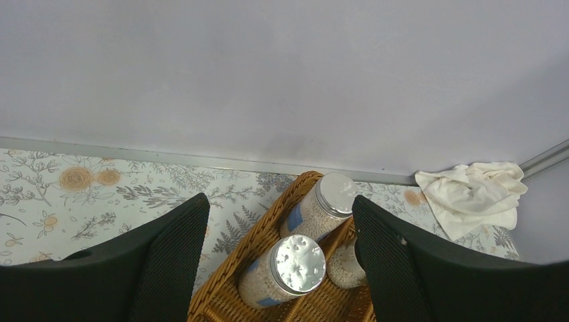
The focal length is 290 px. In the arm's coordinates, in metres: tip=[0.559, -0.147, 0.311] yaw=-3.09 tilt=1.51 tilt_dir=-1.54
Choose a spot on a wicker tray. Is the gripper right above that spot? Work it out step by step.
Wicker tray: at (333, 303)
Spot straight below the gripper: (210, 295)
Gap right in the image ~ 0.188 m
Gap up in the image ~ 0.014 m (measured parallel to the ground, though from here the point appears below the landing spot)
Image right, in the arm's axes = (cos(yaw), sin(yaw)) = (cos(-3.09), sin(-3.09)) = (-0.999, -0.052)
Image up, in the arm's axes = (-sin(yaw), cos(yaw)) = (0.052, -0.999)
Move = gap right * image right + gap up * image up = 0.188 * (-0.999, -0.052) + 0.014 * (0.052, -0.999) = (-0.187, -0.024) m
Goal = tip + move = (0.559, -0.147) + (-0.187, -0.024) = (0.372, -0.171) m
Distance to move = sqrt((-0.187)**2 + (-0.024)**2) = 0.189 m
Lined up (within 0.02 m)? 0.189 >= 0.02, so no
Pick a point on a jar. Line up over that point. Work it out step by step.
Jar: at (285, 274)
Spot straight below the gripper: (210, 295)
Gap right in the image ~ 0.055 m
Gap up in the image ~ 0.004 m
Image right, in the arm's axes = (cos(yaw), sin(yaw)) = (cos(-3.09), sin(-3.09)) = (-0.999, -0.052)
Image up, in the arm's axes = (-sin(yaw), cos(yaw)) = (0.052, -0.999)
Move = gap right * image right + gap up * image up = 0.055 * (-0.999, -0.052) + 0.004 * (0.052, -0.999) = (-0.055, -0.007) m
Goal = tip + move = (0.559, -0.147) + (-0.055, -0.007) = (0.504, -0.154) m
Distance to move = sqrt((-0.055)**2 + (-0.007)**2) = 0.055 m
Lined up to begin with (within 0.02 m)? 0.055 >= 0.02, so no
